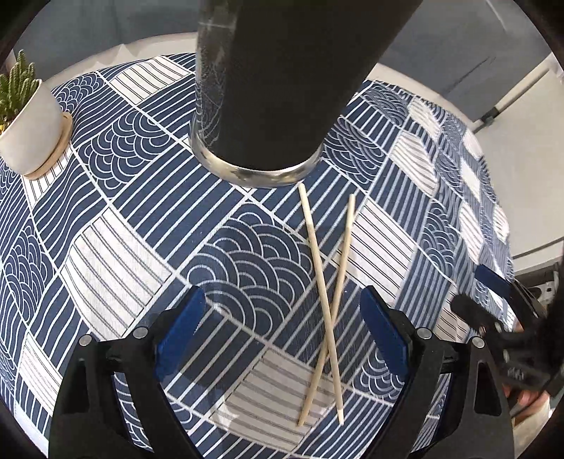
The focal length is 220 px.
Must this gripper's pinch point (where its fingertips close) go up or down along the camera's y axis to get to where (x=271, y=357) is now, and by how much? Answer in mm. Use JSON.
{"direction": "down", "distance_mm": 49}

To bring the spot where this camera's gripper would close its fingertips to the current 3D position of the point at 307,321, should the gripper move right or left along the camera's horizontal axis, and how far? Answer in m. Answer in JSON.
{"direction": "right", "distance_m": 0.019}

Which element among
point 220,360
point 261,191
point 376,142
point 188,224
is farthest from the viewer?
point 376,142

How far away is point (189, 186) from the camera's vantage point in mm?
145

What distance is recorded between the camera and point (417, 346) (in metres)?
0.06

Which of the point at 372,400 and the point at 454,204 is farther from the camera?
the point at 454,204

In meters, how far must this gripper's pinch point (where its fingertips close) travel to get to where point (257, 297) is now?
0.02

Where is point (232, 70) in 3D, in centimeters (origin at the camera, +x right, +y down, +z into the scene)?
(-2.3, -7.5, 8.0)

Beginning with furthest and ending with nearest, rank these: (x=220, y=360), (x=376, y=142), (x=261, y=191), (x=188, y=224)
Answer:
(x=376, y=142), (x=261, y=191), (x=188, y=224), (x=220, y=360)

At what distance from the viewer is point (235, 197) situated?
15.2 cm

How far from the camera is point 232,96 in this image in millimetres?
94

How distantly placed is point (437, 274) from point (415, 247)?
0.05m

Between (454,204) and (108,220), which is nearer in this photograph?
(108,220)

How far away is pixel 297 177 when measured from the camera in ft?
0.56

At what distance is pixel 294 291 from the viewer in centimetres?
14.4

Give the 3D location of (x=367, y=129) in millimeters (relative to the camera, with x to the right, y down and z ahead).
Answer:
(101, -118, 220)

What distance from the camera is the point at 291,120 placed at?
109 mm

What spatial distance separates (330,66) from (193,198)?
120 millimetres

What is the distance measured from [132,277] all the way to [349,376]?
6.77 inches

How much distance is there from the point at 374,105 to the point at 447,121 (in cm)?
22.5

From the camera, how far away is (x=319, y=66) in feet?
0.24

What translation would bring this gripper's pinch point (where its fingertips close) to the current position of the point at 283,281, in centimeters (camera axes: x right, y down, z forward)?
(0.2, 0.0, 1.3)

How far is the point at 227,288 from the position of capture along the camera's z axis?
0.13 metres

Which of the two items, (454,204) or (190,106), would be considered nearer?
(190,106)

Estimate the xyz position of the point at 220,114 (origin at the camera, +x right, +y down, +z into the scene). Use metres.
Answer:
(-0.035, -0.067, 0.109)

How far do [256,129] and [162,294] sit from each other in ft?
0.38

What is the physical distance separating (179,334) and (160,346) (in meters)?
0.01
